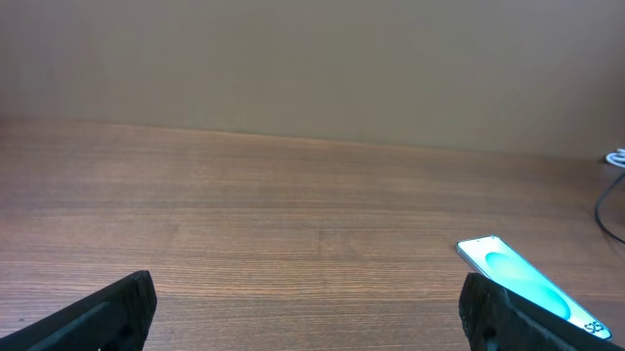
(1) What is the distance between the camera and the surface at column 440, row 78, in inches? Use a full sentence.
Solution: From the lens, the surface at column 440, row 78 is about 23.6 in away.
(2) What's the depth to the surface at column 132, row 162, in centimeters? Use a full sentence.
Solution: Seen from the camera, the surface at column 132, row 162 lies at a depth of 47.5 cm.
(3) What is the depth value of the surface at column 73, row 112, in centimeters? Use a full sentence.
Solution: The surface at column 73, row 112 sits 56.9 cm from the camera.
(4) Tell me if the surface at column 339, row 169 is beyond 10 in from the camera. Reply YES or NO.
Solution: YES.
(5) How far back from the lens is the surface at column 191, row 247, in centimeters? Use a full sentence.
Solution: The surface at column 191, row 247 sits 34.2 cm from the camera.
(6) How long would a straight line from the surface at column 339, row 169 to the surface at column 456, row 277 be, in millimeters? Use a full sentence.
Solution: The segment joining the surface at column 339, row 169 and the surface at column 456, row 277 has a length of 253 mm.
